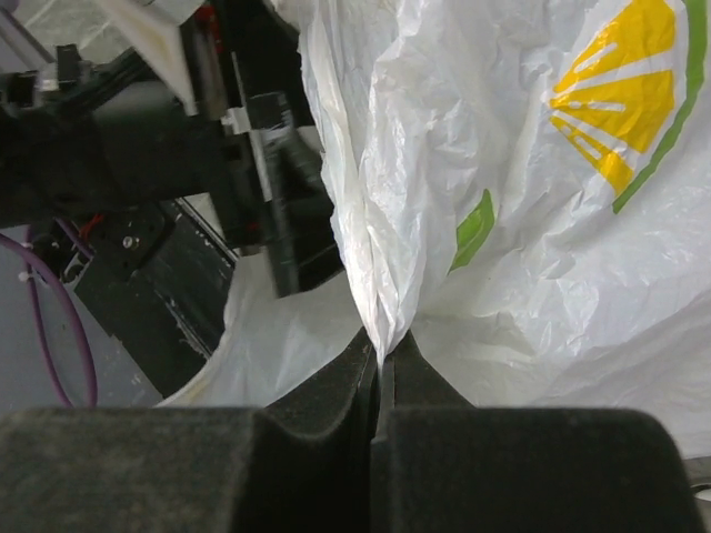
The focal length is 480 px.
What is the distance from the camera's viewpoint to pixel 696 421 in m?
0.234

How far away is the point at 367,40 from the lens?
5.78 inches

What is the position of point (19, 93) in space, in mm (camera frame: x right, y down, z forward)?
(-122, -63, 188)

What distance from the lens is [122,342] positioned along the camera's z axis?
0.432 meters

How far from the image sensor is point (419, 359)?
0.343ft

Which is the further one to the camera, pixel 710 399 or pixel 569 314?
pixel 710 399

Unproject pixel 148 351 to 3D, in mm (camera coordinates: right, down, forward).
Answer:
(-170, 70, 418)

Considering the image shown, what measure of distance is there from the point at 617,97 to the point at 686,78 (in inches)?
1.19

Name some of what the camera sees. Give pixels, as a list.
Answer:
- bag (548,222)

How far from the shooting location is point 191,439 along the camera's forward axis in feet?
0.110

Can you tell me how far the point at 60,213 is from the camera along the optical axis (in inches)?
7.92

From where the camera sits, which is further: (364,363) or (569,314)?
(569,314)

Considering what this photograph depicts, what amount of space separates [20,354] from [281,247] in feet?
1.383

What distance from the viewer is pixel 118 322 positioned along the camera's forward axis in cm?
43.7

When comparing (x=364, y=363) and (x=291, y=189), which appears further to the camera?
(x=291, y=189)

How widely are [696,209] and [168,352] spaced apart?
379 mm

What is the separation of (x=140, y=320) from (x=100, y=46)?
11.03 inches

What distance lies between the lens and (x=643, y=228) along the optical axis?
185 millimetres
